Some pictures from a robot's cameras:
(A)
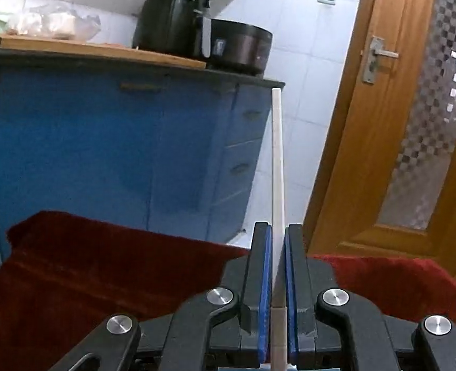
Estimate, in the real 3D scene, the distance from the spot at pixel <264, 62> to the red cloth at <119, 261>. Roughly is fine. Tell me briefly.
roughly 122 cm

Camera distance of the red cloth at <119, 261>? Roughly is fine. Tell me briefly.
Around 34 cm.

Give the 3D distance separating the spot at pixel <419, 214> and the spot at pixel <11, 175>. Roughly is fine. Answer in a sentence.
It's about 139 cm.

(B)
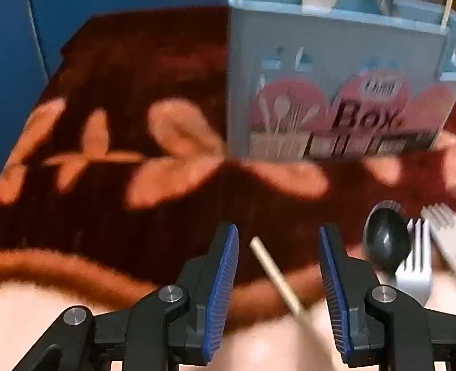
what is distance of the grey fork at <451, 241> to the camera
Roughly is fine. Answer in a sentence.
The depth is 17 cm.

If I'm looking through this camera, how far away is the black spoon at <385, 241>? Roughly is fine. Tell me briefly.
18 cm.

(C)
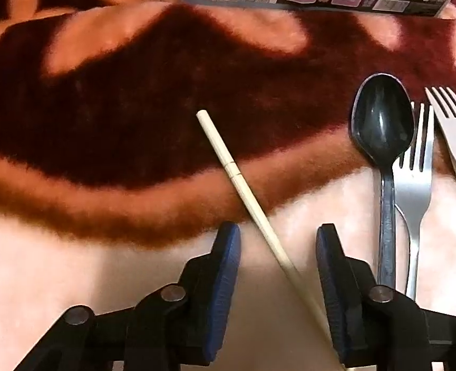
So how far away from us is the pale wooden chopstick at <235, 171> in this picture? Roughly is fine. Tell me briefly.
Approximately 13 cm.

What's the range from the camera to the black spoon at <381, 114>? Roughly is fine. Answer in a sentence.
I'd estimate 13 cm.

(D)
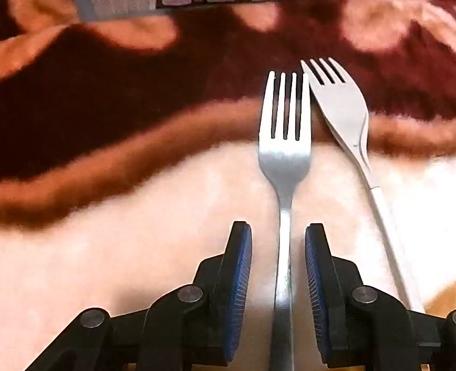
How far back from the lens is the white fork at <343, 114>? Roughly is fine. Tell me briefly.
Depth: 15 cm.

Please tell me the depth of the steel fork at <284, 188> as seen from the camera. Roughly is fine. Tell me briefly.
14 cm from the camera.

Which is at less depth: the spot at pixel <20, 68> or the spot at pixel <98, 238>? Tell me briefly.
Closer: the spot at pixel <98, 238>

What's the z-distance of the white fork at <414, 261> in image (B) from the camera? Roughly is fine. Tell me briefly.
About 17 cm from the camera.

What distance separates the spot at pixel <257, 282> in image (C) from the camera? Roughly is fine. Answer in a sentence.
The spot at pixel <257, 282> in image (C) sits about 12 cm away.

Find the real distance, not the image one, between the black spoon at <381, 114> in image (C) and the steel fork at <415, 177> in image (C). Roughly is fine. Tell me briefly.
About 3 cm apart.

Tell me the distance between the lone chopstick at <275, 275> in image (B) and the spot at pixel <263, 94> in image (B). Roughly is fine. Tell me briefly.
Around 11 cm, point to point.

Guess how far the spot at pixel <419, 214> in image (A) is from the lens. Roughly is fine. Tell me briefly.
120 cm or so.

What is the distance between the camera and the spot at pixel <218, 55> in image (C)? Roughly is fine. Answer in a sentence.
The depth is 14 cm.

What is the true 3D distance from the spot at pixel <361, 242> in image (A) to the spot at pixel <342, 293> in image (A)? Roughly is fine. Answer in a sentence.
It comes to 134 cm.

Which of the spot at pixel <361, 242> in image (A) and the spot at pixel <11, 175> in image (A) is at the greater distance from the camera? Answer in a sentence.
It's the spot at pixel <361, 242> in image (A).

